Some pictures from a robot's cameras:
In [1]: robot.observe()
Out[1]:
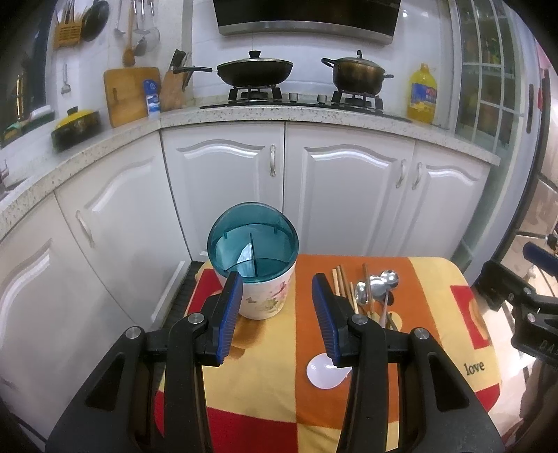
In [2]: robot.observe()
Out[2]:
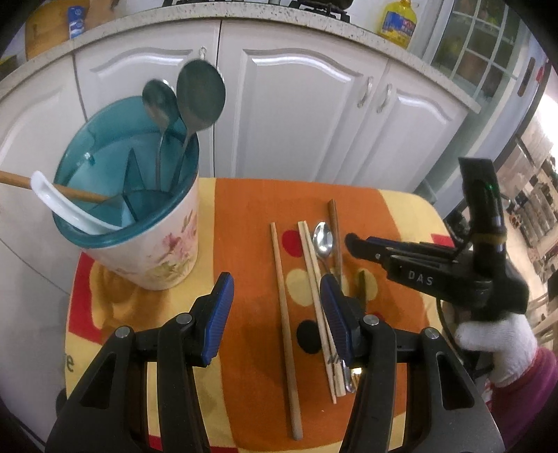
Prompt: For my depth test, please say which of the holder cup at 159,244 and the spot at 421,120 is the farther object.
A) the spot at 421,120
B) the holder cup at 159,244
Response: A

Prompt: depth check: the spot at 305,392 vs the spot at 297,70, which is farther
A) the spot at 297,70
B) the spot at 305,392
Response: A

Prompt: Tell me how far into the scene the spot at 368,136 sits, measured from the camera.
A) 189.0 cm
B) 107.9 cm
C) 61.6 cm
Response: C

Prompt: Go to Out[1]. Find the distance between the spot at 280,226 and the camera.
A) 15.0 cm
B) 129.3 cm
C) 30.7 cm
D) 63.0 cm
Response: C

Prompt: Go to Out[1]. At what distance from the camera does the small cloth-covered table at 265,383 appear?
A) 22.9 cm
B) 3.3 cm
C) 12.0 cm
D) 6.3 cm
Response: A

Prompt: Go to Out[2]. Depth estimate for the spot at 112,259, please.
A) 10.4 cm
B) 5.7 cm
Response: A

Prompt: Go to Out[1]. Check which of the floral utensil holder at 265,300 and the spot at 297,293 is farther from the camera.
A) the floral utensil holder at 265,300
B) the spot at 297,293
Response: B

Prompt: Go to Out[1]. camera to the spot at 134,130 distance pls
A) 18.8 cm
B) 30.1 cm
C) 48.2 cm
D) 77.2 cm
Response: C

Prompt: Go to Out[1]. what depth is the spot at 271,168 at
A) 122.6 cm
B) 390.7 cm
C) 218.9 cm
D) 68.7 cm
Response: D

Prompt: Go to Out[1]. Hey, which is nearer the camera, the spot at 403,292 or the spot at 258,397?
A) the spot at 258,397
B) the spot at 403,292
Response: A

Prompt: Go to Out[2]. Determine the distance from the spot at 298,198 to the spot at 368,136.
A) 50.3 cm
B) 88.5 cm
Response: A

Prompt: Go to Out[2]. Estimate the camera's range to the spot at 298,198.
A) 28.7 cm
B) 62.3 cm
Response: A

